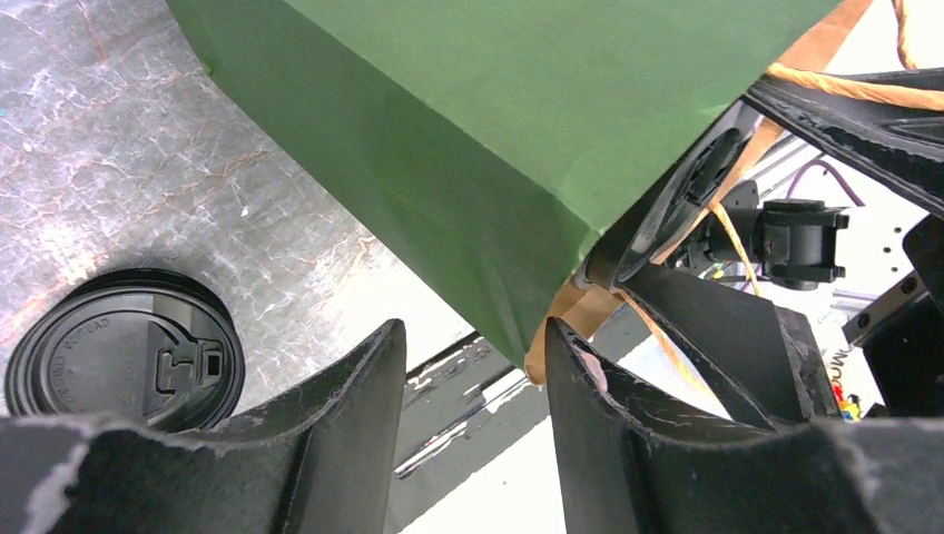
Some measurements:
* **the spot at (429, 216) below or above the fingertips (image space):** above
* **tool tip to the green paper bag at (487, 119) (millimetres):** 65
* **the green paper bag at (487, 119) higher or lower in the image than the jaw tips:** higher
